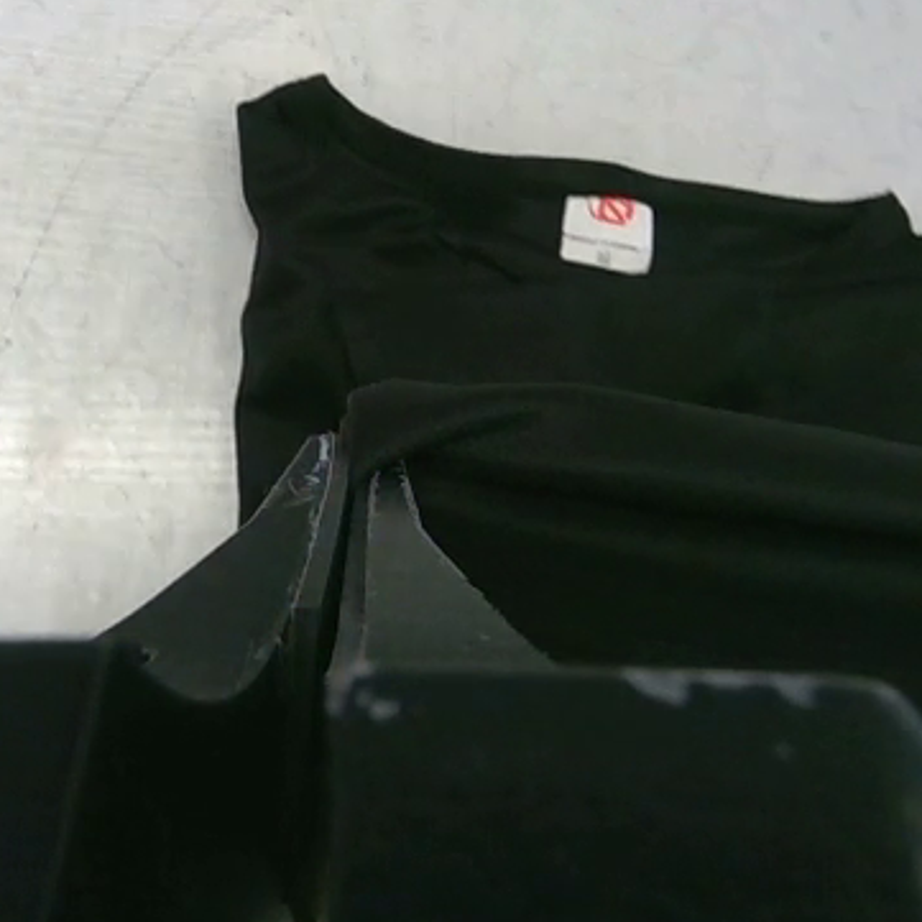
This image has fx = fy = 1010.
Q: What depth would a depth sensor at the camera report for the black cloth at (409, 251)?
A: ~31.9 centimetres.
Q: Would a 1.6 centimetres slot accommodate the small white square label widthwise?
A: No.
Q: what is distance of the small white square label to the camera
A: ~33.5 centimetres.
